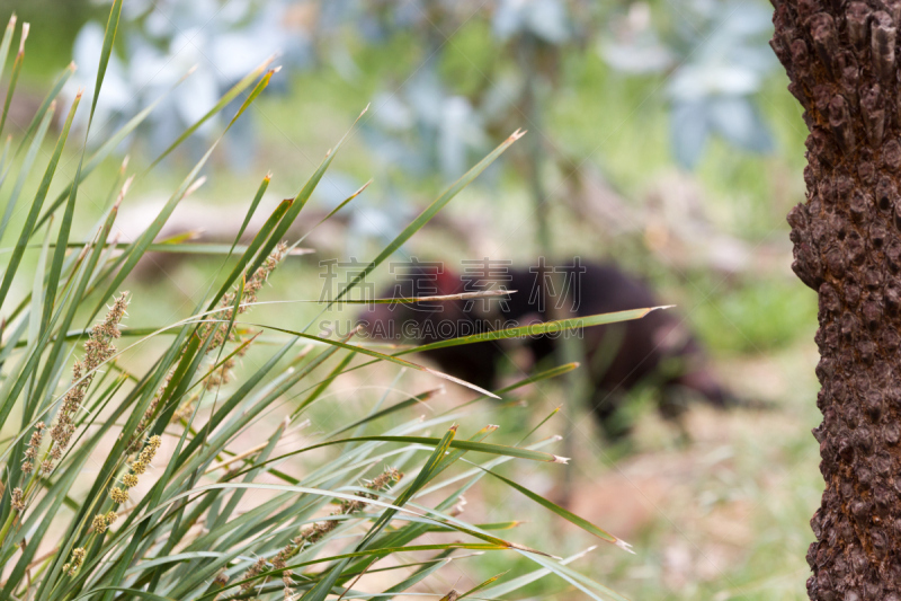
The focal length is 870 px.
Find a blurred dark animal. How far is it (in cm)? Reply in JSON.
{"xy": [536, 302], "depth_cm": 163.5}
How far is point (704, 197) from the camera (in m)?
2.200
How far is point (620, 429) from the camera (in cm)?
148.1
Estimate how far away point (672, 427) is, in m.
1.538
